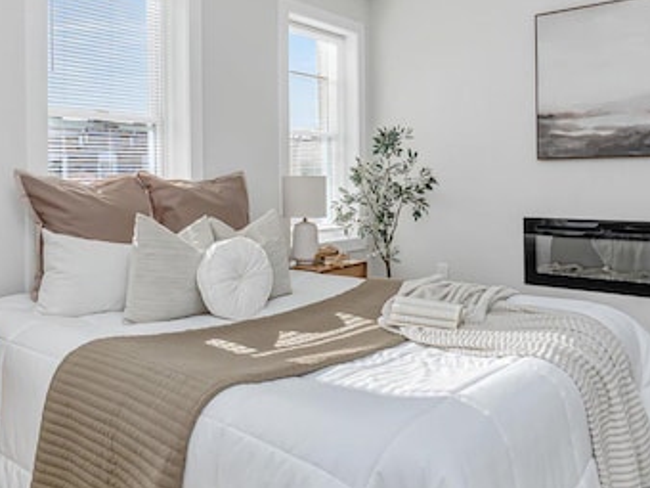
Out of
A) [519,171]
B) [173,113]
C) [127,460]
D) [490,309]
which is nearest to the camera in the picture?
[127,460]

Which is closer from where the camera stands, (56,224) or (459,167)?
(56,224)

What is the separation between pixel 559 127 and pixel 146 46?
105 inches

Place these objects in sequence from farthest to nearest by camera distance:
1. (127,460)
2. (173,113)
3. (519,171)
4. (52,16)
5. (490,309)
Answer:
(519,171), (173,113), (52,16), (490,309), (127,460)

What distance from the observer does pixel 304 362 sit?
1.63 metres

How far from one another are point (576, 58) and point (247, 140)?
2.20 meters

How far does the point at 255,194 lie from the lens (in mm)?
3862

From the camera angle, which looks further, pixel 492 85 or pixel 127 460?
pixel 492 85

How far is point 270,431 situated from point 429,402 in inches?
13.7

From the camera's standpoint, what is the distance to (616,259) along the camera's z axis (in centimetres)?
383

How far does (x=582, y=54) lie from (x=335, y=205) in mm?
2025

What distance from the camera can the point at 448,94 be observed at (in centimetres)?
447

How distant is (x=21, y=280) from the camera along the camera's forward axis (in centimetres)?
273

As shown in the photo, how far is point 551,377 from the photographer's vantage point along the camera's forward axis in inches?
61.9

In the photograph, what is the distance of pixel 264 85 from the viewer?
3.85 metres

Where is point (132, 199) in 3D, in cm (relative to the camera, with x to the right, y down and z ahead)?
(-88, -21, 275)

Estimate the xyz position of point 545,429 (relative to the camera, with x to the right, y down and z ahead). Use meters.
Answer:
(0.51, 0.42, 1.43)

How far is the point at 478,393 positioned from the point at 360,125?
3.61 meters

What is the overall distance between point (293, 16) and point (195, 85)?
1128 mm

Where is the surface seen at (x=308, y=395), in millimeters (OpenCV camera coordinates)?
(-37, 342, 1407)

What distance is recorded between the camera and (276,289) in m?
2.69

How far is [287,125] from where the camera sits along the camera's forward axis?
4051mm

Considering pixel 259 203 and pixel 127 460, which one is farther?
pixel 259 203
